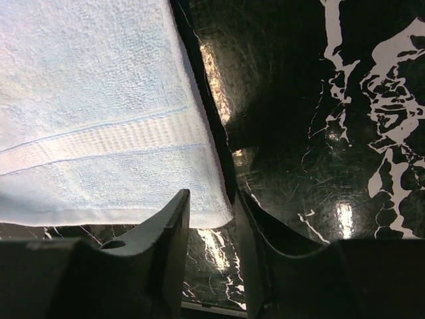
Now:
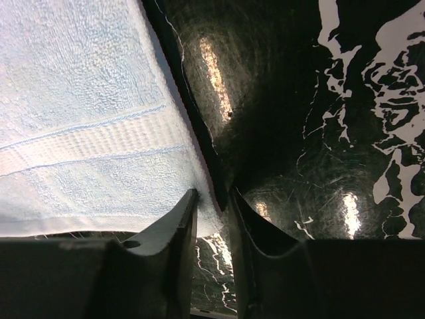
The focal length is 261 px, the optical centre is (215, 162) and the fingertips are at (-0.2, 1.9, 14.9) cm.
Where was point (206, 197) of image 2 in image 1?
[218, 192]
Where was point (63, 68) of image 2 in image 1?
[98, 71]
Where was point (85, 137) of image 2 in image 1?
[109, 134]
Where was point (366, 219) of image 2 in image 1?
[361, 212]
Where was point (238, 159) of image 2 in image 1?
[249, 156]
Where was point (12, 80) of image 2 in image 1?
[48, 80]
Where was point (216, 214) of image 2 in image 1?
[227, 208]
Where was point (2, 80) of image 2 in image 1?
[38, 80]
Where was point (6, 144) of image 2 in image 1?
[31, 139]
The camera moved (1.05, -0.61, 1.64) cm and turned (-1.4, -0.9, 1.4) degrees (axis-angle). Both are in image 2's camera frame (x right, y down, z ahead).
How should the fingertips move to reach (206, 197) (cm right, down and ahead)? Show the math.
Match in image 1: (218, 192)
Lens distortion: small
Corrected for the turn = (218, 192) rotated by (1.4, 0.9, -1.4) degrees = (223, 185)
Shift in x = 223 - 206 = 17 px
Pixels from centre = 223 - 215 = 8 px
Depth = (focal length * move right - pixels from centre * move ahead) / shift = (261 * 1.05 - 8 * 1.64) / 17 = (274.05 - 13.12) / 17 = 260.93 / 17 = 15.3 cm
Right of the camera = (x - centre x) * depth / focal length = (206 - 215) * 15.3 / 261 = -0.5 cm
Down from the camera = (y - centre y) * depth / focal length = (197 - 162) * 15.3 / 261 = 2.1 cm
From the fingertips = (right, down, depth) - fingertips = (-0.5, 2.1, 15.3) - (-0.2, 1.9, 14.9) = (-0.3, 0.2, 0.4) cm
If I closed now, would that point be between the fingertips? yes
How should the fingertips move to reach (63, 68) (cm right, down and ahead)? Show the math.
Match in image 1: (98, 71)
Lens distortion: small
Corrected for the turn = (98, 71) rotated by (1.4, 0.9, -1.4) degrees = (100, 67)
Shift in x = 100 - 63 = 37 px
Pixels from centre = 100 - 215 = -115 px
Depth = (focal length * move right - pixels from centre * move ahead) / shift = (261 * 1.05 - (-115) * 1.64) / 37 = (274.05 - (-188.6)) / 37 = 462.65 / 37 = 12.5 cm
Right of the camera = (x - centre x) * depth / focal length = (63 - 215) * 12.5 / 261 = -7.3 cm
Down from the camera = (y - centre y) * depth / focal length = (68 - 162) * 12.5 / 261 = -4.5 cm
From the fingertips = (right, down, depth) - fingertips = (-7.3, -4.5, 12.5) - (-0.2, 1.9, 14.9) = (-7.1, -6.4, -2.4) cm
If I closed now, would that point be between the fingertips? no
